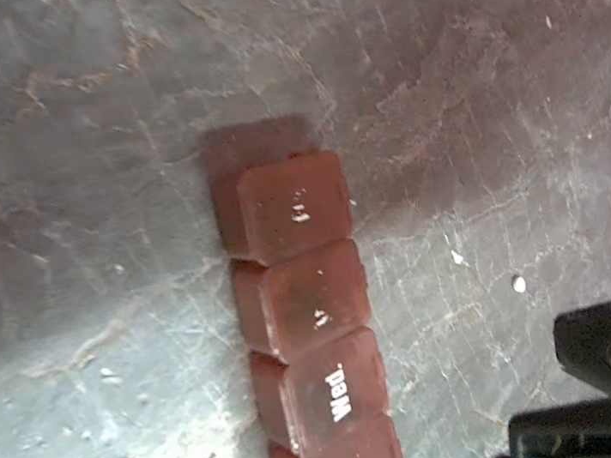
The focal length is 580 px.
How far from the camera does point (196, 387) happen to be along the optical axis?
18.9cm

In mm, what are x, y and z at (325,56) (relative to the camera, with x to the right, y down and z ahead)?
(8, -63, 219)

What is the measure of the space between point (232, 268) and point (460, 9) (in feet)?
0.529

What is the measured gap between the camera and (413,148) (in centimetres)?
24.4

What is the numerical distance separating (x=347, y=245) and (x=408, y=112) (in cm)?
7.7

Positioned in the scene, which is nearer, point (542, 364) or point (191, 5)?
point (191, 5)

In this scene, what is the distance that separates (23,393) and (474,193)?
0.194m

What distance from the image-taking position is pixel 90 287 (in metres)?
0.170

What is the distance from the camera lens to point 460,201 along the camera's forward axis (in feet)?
0.854

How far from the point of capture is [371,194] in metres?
0.231

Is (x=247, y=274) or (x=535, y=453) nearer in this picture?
(x=535, y=453)

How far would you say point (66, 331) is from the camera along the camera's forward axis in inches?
6.57

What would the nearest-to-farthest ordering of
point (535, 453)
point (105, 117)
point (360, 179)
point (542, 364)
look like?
point (535, 453), point (105, 117), point (360, 179), point (542, 364)

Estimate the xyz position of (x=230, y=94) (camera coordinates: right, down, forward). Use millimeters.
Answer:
(-26, -44, 196)

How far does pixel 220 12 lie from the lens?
7.60 inches

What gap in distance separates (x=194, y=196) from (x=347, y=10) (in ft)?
0.317

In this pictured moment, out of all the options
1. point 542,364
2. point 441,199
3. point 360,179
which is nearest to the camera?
point 360,179

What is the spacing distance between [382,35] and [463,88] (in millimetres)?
52

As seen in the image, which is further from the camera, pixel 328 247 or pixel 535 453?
pixel 328 247

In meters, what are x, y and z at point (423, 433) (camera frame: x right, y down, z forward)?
(0.048, 0.076, 0.246)

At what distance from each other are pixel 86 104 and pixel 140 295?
56 mm

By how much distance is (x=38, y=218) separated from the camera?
0.162 m

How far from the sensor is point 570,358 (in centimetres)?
18.1
